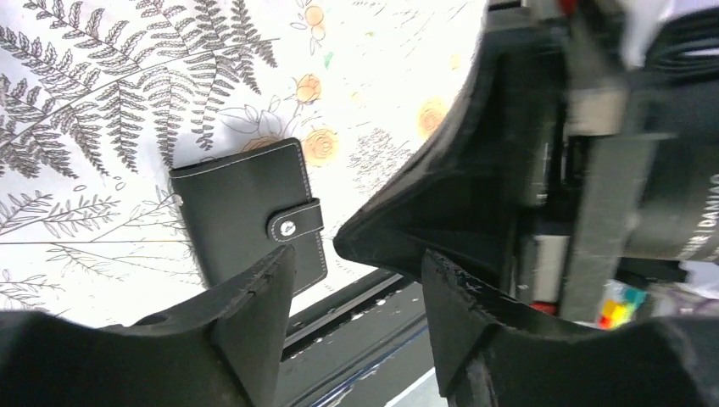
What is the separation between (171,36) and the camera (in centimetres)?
18.5

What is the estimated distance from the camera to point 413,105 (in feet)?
0.95

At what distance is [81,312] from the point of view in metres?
0.19

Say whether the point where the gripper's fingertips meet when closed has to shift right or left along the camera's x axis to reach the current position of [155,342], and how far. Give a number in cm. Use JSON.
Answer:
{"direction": "left", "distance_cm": 2.6}

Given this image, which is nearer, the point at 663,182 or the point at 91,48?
the point at 663,182

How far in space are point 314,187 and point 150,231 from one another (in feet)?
0.34

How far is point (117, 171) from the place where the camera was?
186 millimetres

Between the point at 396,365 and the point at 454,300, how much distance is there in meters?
0.29

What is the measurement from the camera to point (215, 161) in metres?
0.20

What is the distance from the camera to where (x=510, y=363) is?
0.06m

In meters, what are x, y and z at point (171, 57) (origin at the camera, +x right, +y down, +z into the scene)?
(-0.098, -0.078, 0.187)

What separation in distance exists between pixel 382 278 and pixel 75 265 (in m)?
0.22

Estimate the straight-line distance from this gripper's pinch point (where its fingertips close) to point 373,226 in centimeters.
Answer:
1.3

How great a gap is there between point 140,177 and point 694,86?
0.22 meters

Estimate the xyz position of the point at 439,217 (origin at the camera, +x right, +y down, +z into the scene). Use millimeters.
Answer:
(29, 4, 134)

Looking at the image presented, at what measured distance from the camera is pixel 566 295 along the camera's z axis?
0.10 metres

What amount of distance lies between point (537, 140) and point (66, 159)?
7.98 inches

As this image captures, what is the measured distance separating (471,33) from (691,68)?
0.819 ft

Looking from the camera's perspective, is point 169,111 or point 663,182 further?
point 169,111

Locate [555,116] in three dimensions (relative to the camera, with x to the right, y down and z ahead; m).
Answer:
(0.045, -0.021, 0.084)

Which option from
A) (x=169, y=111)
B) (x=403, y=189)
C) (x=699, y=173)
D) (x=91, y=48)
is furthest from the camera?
(x=169, y=111)

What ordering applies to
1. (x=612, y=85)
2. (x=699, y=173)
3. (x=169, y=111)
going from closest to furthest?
(x=612, y=85) → (x=699, y=173) → (x=169, y=111)

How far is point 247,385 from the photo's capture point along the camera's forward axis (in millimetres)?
88

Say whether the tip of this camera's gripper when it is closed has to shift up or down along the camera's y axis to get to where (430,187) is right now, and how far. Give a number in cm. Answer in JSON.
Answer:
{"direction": "up", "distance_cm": 2.5}

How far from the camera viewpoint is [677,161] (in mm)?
83

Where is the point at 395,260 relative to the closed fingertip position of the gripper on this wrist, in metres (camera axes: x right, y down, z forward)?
(0.017, 0.004, 0.007)

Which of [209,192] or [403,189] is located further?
[209,192]
